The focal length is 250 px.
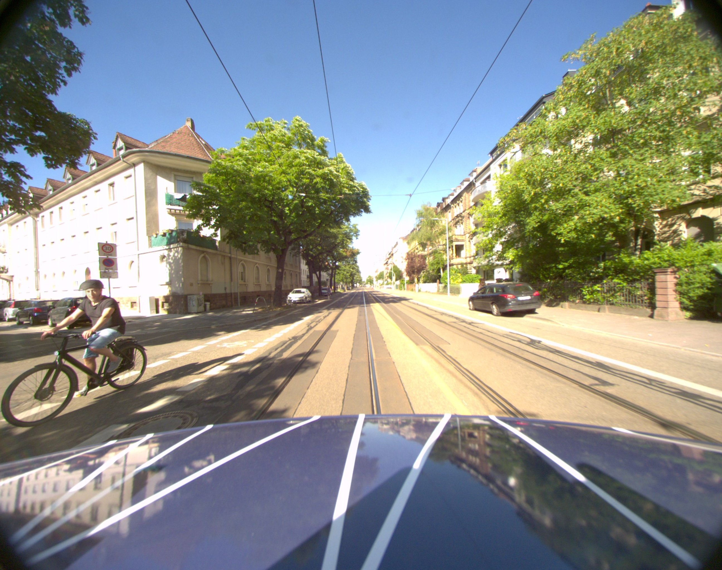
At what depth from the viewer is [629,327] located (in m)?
8.38

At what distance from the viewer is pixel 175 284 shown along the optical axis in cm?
1481

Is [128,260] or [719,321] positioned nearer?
[719,321]

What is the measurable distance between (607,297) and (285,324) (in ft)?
44.7

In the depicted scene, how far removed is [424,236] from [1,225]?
5247 cm

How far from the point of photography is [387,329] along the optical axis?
9635mm

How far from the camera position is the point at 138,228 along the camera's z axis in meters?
16.7

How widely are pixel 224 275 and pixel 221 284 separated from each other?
860 mm

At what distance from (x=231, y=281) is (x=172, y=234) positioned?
5524 mm

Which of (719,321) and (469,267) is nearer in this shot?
(719,321)

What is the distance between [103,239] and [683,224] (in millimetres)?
35806

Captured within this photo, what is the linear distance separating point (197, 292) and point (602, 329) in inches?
779

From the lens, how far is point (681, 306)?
26.2 ft

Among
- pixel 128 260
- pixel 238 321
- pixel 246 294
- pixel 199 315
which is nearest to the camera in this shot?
pixel 238 321

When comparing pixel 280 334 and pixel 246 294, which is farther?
pixel 246 294

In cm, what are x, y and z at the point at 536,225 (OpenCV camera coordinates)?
(805, -287, 1174)

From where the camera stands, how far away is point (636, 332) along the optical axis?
7.78m

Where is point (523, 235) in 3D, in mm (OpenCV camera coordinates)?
(8317, -2693, 13068)

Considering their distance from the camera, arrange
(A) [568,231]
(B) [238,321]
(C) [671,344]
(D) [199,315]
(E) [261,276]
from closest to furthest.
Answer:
(C) [671,344] < (A) [568,231] < (B) [238,321] < (D) [199,315] < (E) [261,276]

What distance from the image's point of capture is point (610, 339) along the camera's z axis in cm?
740

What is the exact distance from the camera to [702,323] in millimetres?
8035

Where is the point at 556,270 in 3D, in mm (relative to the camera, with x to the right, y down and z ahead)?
(10741, -988, 14033)

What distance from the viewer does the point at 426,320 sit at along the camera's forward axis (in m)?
11.8
